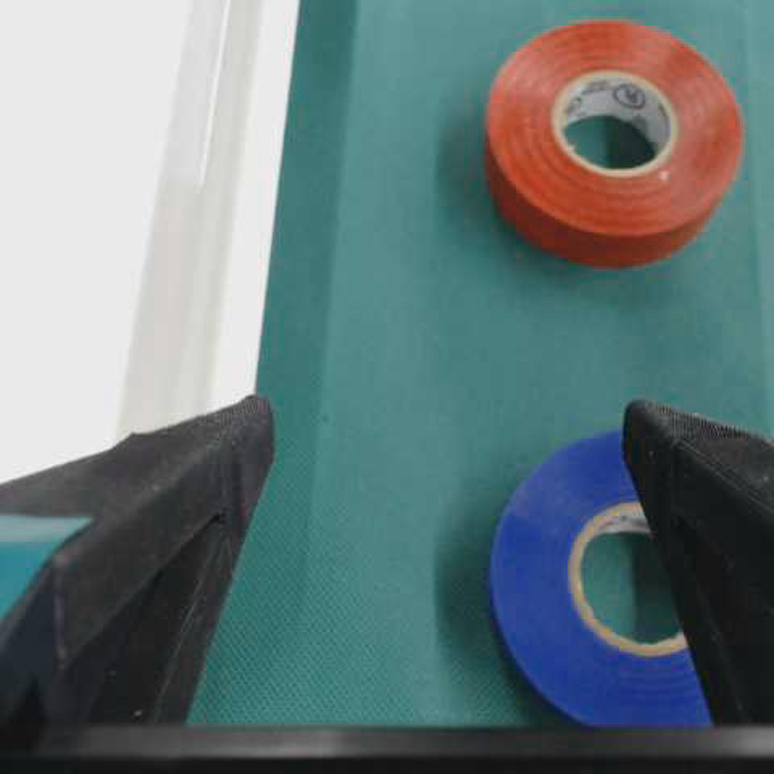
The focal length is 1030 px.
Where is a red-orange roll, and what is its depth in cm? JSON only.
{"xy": [597, 216], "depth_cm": 28.2}
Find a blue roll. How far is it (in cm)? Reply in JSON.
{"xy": [605, 678], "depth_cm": 23.5}
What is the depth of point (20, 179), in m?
0.298
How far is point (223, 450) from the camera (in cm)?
14.0
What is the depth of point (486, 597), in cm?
25.9
